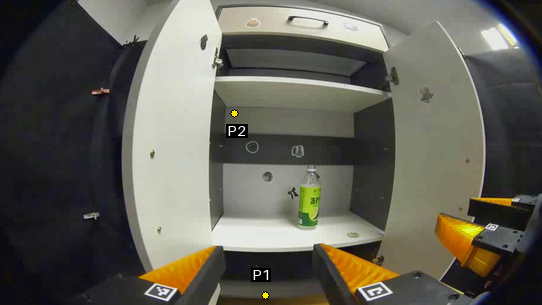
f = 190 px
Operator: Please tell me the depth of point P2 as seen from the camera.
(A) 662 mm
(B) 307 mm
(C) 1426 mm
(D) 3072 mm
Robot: (A)
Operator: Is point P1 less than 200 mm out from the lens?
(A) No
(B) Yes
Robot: (A)
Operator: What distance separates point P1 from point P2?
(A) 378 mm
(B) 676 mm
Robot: (B)
